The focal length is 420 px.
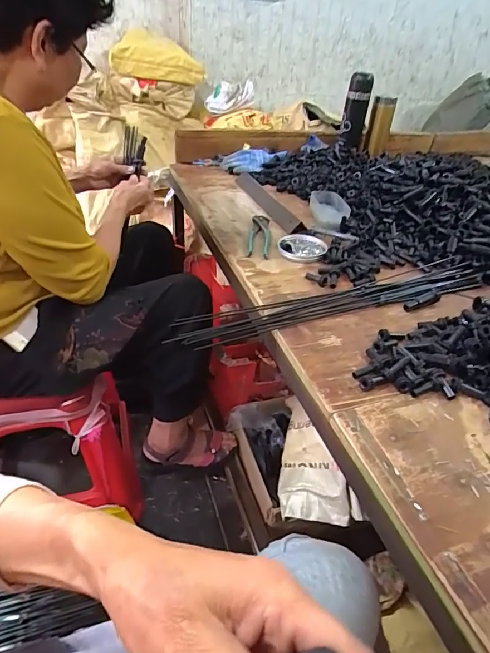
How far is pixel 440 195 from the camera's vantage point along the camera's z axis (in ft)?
2.875

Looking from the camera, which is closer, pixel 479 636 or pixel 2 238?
pixel 479 636

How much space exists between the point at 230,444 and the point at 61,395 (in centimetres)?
44.8

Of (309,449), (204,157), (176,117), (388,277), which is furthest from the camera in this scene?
(176,117)

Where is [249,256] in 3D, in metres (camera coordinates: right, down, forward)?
(0.008, -0.125, 0.738)

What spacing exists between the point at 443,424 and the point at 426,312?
22.0 cm

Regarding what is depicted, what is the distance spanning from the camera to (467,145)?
1.326 meters

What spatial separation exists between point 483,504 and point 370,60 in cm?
269.3

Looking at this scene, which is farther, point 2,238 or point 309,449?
point 309,449

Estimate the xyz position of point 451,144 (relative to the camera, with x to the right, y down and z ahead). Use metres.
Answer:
(0.650, -0.575, 1.310)

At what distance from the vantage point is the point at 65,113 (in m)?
1.844

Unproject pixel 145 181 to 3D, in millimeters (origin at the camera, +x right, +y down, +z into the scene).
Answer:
(-223, -324, 927)

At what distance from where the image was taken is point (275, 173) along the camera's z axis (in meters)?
1.051

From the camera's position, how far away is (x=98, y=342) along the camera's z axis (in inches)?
29.60

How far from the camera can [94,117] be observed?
177.0 cm

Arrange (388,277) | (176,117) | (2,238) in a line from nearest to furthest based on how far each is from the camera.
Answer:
(2,238), (388,277), (176,117)

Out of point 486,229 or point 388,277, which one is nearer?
point 388,277

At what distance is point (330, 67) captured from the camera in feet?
8.026

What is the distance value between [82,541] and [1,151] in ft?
1.688

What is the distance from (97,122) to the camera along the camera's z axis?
177.5 centimetres

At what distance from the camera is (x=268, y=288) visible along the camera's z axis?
0.661m

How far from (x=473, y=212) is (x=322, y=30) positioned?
2.064 metres

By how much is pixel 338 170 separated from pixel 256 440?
69.9 centimetres
